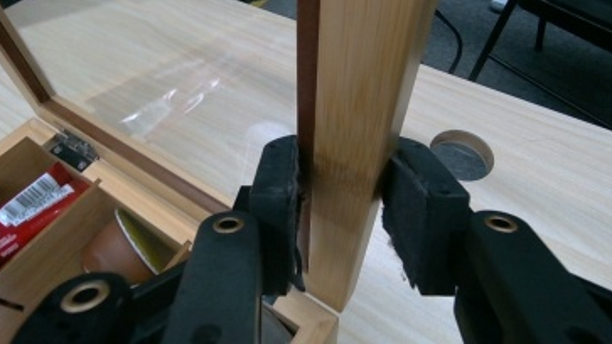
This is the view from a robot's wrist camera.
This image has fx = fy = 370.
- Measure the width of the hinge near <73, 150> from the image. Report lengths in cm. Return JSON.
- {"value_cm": 1.6}
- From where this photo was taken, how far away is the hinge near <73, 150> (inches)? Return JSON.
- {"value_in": 8.7}
